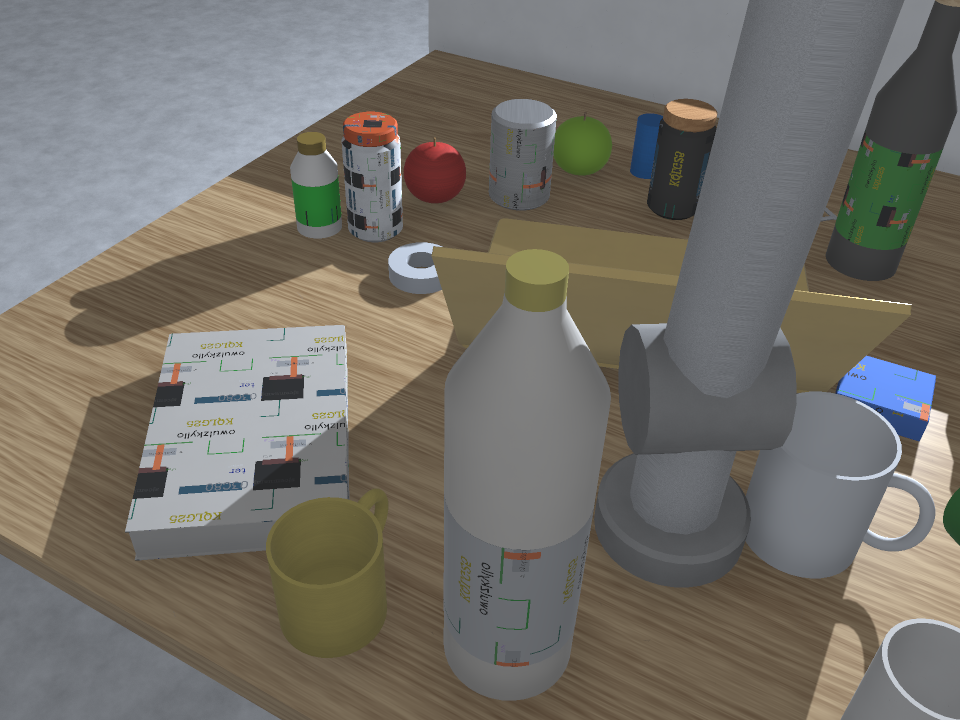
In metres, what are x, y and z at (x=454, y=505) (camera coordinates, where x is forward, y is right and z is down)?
(0.506, -0.014, 0.081)

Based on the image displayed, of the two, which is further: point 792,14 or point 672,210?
point 672,210

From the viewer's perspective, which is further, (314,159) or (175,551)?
(314,159)

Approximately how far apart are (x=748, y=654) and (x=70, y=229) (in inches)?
79.63

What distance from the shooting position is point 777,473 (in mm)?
644

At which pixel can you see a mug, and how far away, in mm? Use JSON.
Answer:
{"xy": [824, 506], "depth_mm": 631}

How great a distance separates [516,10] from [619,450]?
2.734ft

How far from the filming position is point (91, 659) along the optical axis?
1313mm

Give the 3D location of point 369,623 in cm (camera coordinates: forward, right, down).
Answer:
(61.4, -7.4, 17.8)

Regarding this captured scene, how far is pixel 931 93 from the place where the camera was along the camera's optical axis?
2.822 ft

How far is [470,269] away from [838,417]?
0.980 feet

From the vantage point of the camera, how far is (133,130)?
8.552ft

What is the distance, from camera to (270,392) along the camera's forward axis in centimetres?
77.2

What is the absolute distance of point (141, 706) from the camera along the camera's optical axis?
1.26 m

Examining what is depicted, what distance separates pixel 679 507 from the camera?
64.6 centimetres

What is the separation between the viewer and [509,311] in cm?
43.8

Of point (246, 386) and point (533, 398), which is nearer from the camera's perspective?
point (533, 398)

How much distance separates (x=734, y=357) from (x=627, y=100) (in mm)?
871
